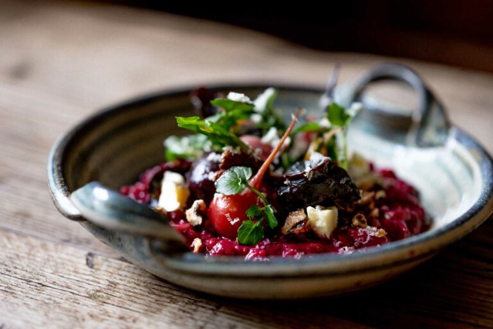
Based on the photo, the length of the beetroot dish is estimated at 0.144 meters.
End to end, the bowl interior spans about 0.249 meters.
